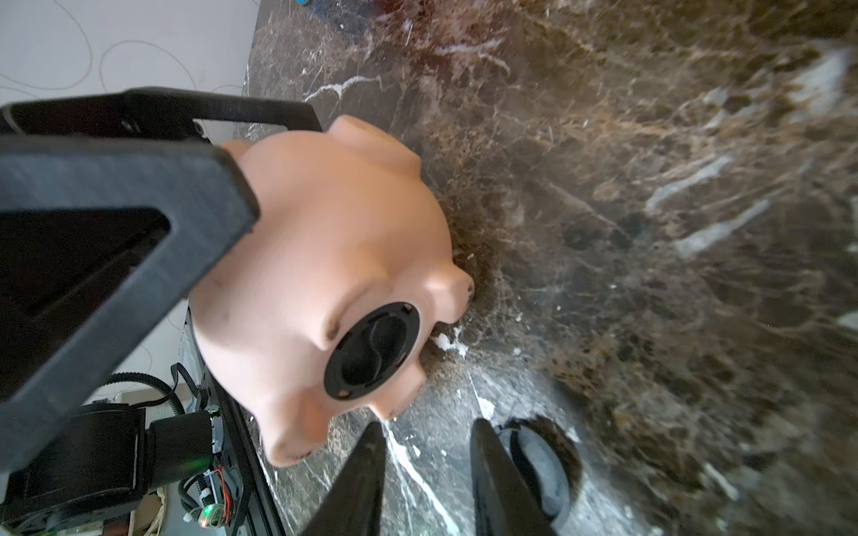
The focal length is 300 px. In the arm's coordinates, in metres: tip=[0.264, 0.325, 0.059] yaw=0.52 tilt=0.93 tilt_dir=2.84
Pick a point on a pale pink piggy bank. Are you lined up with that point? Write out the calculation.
Pale pink piggy bank: at (317, 309)
Spot straight below the gripper: (505, 406)
Offset right in the picture ≈ -0.014 m
Offset up in the picture ≈ 0.037 m
Picture right, in the arm's axes = (cos(yaw), sin(yaw)) = (cos(0.52), sin(0.52)) = (0.868, 0.497)
Picture up, in the arm's axes = (-sin(yaw), cos(yaw)) = (-0.497, 0.868)
Move = offset right * picture right + offset up * picture up = -0.014 * (0.868, 0.497) + 0.037 * (-0.497, 0.868) = (-0.031, 0.025) m
Goal = tip + move = (0.264, 0.325) + (-0.031, 0.025) = (0.233, 0.350) m
Length of the move = sqrt((-0.031)^2 + 0.025^2) = 0.040 m
Lined up (within 0.02 m)? 0.040 >= 0.02, so no
